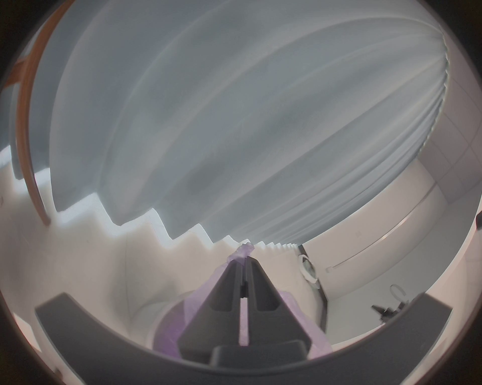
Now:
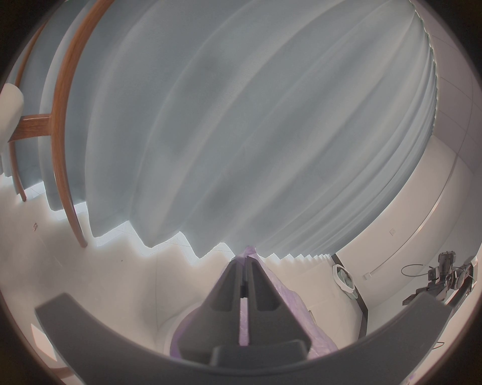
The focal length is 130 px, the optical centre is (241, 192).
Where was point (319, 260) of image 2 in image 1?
[287, 248]
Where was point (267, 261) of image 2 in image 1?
[239, 245]
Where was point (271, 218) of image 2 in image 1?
[252, 205]
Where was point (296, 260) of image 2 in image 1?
[267, 247]
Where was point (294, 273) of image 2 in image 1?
[263, 259]
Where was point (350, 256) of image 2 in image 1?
[315, 249]
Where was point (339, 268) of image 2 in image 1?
[304, 259]
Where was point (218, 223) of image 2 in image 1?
[196, 204]
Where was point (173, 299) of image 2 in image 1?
[145, 285]
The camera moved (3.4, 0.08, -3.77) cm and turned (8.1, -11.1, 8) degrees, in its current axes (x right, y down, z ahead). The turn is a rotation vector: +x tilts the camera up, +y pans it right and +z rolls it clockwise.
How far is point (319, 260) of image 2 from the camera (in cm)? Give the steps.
Same point in image 1: (287, 248)
Lens distortion: too large to triangulate
Depth by eye ≈ 132.8 cm
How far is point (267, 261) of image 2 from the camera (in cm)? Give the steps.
Same point in image 1: (239, 245)
Lens distortion: too large to triangulate
Depth by eye ≈ 89.2 cm
